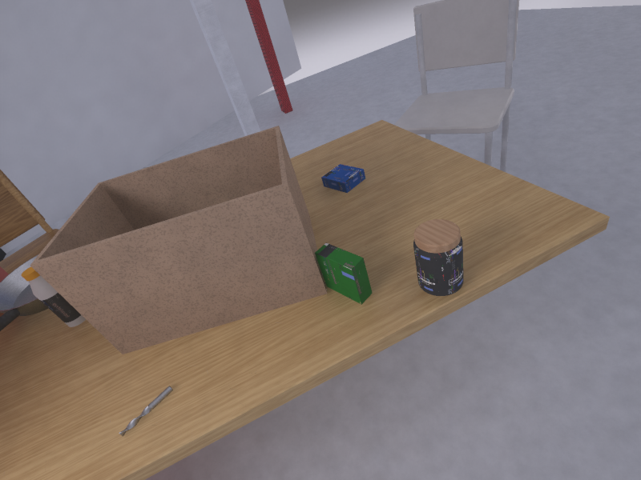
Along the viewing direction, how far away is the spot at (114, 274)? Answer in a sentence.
The estimated depth of the spot at (114, 274) from the camera is 0.521 m.
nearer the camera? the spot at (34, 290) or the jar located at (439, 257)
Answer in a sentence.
Of the spot at (34, 290) and the jar located at (439, 257), nearest the camera position is the jar located at (439, 257).
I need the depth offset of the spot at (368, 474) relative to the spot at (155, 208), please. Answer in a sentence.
From the camera, the spot at (368, 474) is more distant than the spot at (155, 208) by 0.211 m.
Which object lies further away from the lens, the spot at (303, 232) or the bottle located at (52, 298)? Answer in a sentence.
Of the spot at (303, 232) and the bottle located at (52, 298), the one sitting further away is the bottle located at (52, 298).
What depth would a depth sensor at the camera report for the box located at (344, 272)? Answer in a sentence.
Relative to the camera, the box located at (344, 272) sits at a depth of 0.542 m.
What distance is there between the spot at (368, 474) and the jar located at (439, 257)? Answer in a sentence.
The spot at (368, 474) and the jar located at (439, 257) sit about 0.774 m from each other.
